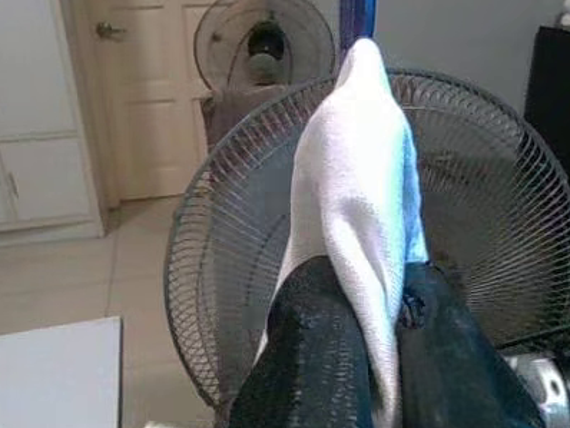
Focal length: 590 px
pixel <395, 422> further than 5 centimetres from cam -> Yes
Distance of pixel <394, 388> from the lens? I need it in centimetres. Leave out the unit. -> 6.5
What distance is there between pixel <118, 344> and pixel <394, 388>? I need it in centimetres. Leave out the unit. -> 57.1
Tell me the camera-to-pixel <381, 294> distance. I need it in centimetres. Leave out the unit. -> 7.3
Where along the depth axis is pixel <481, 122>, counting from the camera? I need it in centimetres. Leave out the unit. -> 58.8
